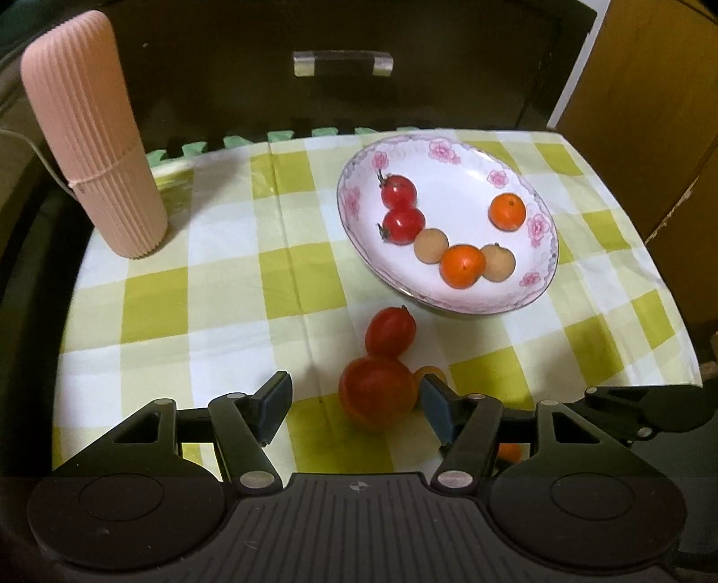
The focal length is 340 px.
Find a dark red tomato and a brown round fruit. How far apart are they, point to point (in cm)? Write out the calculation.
Dark red tomato: at (400, 227), depth: about 23.5 cm
Brown round fruit: at (430, 243), depth: about 23.0 cm
Offset across the image: about 2.4 cm
Depth offset = 23.5 - 23.0 = 0.5 cm
Total distance = sqrt(offset across the image^2 + depth offset^2) = sqrt(2.4^2 + 0.5^2) = 2.5 cm
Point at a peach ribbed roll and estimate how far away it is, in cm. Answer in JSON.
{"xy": [113, 191], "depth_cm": 16.2}
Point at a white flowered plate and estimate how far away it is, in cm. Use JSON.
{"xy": [457, 179], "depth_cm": 28.9}
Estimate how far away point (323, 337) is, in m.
0.217
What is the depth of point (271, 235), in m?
0.250
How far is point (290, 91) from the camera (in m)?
0.272
